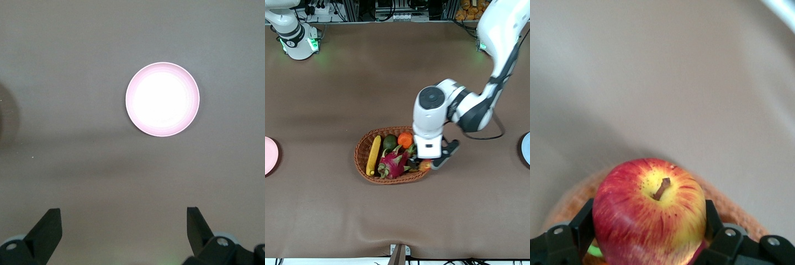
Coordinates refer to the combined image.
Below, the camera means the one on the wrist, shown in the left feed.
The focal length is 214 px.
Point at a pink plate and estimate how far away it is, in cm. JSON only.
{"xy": [162, 99], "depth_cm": 58.3}
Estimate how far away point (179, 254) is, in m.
0.662
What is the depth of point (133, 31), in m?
0.566
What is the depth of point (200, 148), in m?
0.609
